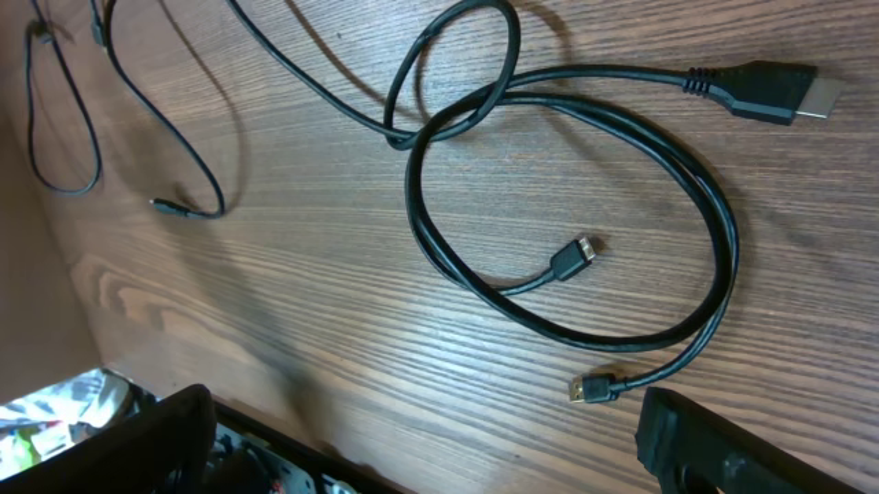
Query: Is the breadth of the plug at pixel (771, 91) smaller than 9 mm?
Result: no
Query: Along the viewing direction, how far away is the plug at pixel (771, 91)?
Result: about 16.5 cm
